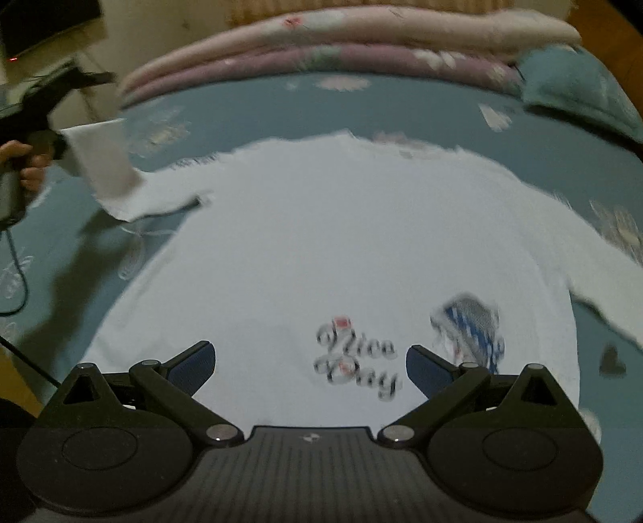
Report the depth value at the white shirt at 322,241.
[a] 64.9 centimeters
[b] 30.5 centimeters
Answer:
b
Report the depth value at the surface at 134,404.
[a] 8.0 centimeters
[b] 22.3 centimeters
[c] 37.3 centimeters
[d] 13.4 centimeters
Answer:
a
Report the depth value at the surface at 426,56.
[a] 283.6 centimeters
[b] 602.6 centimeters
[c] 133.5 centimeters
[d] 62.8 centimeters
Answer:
d
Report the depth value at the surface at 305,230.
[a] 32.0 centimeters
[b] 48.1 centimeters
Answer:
a
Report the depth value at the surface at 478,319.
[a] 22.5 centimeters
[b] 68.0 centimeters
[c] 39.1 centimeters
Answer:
a
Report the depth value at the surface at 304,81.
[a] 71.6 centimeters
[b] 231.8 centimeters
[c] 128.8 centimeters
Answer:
a
